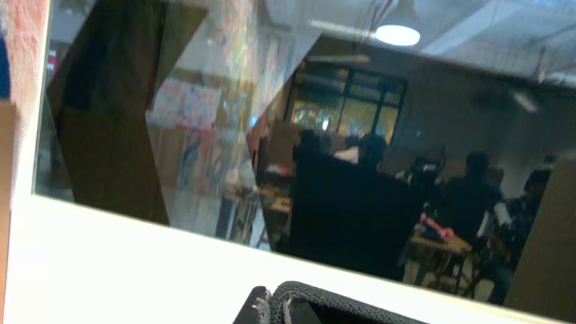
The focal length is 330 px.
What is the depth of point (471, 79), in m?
0.57
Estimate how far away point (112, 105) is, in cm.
64.3
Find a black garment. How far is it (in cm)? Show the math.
Location: (471, 196)
Edge pixels: (451, 228), (482, 178)
Apparent span = √((482 - 451)² + (228 - 178)²) = 59 px
Real span ≈ 10.5 cm
Distance = focal length · real span / apparent span = 330 · 10.5 / 59 = 58.7 cm
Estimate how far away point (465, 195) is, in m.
0.60
